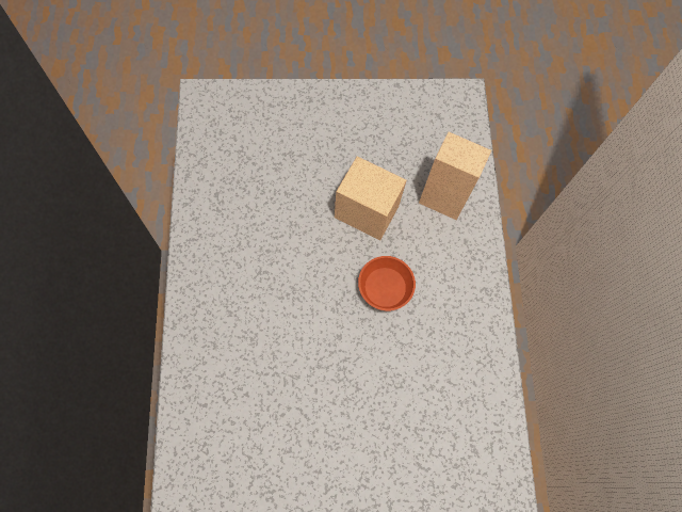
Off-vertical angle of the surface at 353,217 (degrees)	0 degrees
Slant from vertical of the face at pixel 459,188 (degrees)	0 degrees
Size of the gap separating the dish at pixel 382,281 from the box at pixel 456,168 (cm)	10.6 cm
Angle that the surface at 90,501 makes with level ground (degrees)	90 degrees
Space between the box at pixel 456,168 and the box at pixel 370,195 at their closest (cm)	3.2 cm
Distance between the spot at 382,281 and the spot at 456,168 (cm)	19.7 cm
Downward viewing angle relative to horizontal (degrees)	70 degrees
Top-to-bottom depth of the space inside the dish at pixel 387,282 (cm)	2.1 cm
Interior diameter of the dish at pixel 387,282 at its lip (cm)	7.5 cm
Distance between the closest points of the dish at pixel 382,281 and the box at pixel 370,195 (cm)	3.4 cm
